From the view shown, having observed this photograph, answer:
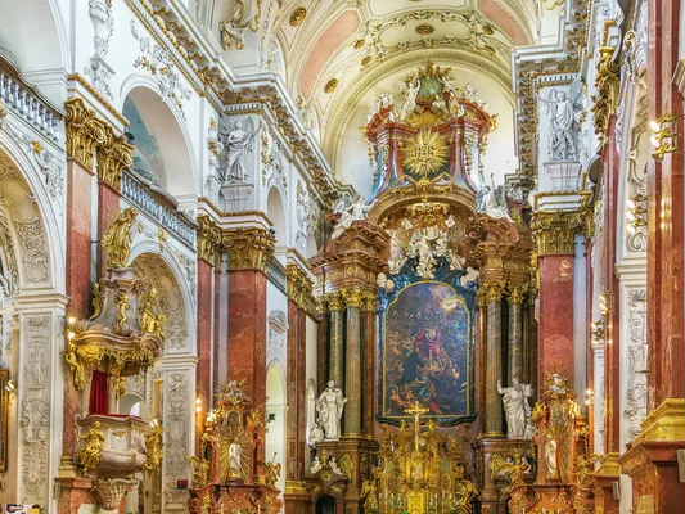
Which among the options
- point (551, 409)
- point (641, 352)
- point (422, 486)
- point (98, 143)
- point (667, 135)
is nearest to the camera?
point (667, 135)

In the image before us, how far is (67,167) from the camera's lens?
1619 centimetres

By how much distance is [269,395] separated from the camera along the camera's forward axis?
1055 inches

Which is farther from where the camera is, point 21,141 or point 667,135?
point 21,141

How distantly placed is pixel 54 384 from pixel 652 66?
9.39m

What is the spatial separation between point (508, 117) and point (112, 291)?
19652mm

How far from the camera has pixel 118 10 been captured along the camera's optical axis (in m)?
18.9

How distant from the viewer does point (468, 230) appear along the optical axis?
31580 millimetres

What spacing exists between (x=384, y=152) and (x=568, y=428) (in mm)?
13445

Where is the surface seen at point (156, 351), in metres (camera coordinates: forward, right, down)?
(16.61, -2.85, 1.45)

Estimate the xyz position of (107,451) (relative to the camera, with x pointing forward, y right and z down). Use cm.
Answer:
(1567, -340, 281)

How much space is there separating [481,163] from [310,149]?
5.87 metres

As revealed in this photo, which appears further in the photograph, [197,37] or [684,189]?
[197,37]

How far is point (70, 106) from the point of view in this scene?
1634 centimetres

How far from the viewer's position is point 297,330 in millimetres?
28437

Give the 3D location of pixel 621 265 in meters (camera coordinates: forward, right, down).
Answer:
(14.06, 3.62, 0.11)

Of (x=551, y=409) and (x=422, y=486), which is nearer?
(x=551, y=409)

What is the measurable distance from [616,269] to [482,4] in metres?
16.7

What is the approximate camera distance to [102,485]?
16.0m

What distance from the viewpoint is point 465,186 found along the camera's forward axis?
103 feet

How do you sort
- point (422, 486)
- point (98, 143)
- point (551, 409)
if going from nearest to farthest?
point (98, 143), point (551, 409), point (422, 486)

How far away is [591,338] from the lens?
20034 mm

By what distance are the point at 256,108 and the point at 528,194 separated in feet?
32.2
